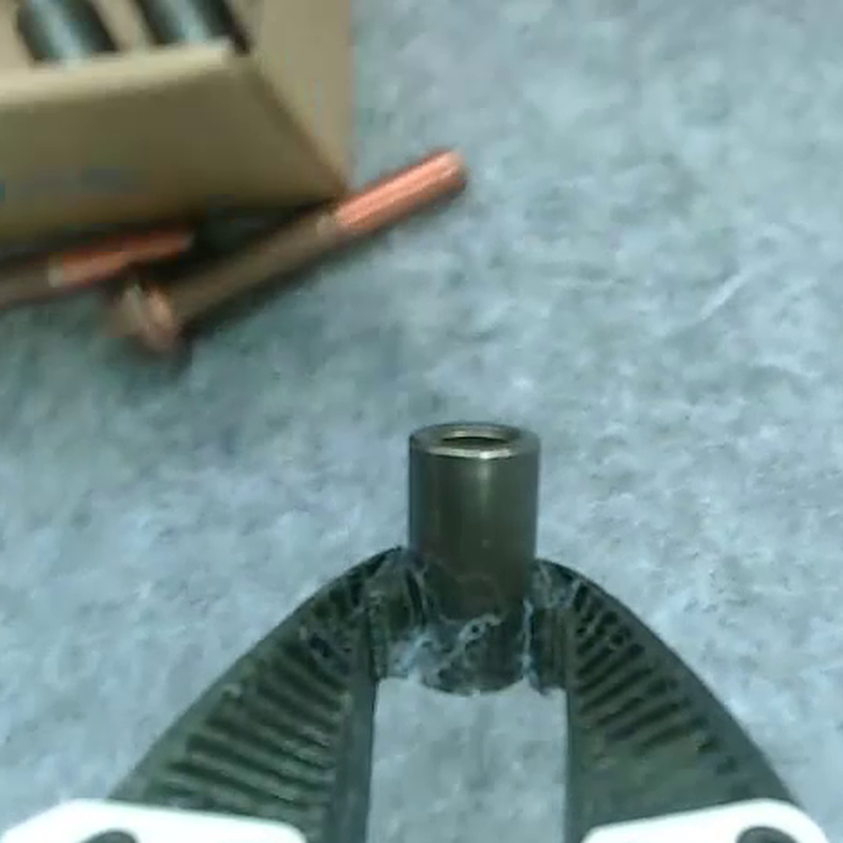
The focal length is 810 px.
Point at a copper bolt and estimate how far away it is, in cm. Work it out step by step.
Pixel: (153, 315)
Opposite edges: (117, 333), (465, 180)
Span in the image = √((465 − 117)² + (333 − 180)²) = 380 px
Real span ≈ 7.5 cm
Distance from the camera = focal length × real span / span in the image = 810 × 7.5 / 380 = 16.0 cm
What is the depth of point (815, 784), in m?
0.143
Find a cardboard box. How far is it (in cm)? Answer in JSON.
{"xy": [144, 132], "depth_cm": 13.4}
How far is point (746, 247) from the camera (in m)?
0.156
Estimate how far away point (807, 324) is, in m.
0.153
